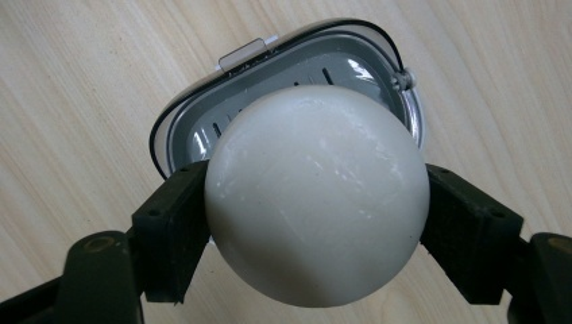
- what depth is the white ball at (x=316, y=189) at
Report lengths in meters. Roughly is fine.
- 0.07 m, roughly.
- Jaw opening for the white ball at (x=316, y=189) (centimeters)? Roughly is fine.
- About 6 cm.
